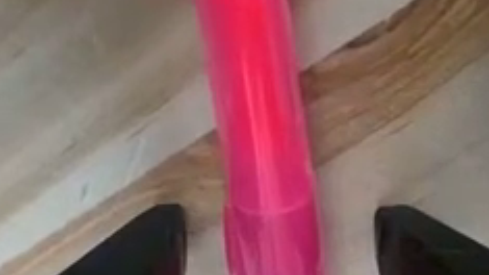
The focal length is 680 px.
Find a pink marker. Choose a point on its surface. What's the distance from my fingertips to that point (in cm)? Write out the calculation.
Where the fingertips would meet: pixel (297, 237), depth ≈ 11.0 cm
Pink marker: pixel (273, 223), depth ≈ 9.3 cm
Ahead = object depth - fingertip depth = 9.3 - 11.0 = -1.7 cm
Right of the fingertips ≈ -0.5 cm
Down from the fingertips ≈ -0.5 cm
Distance = sqrt(ahead^2 + right^2 + down^2) = sqrt((-1.7)^2 + (-0.5)^2 + (-0.5)^2) = 1.8 cm
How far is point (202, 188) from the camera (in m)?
0.10
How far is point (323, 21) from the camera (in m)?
0.09
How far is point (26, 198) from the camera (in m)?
0.10
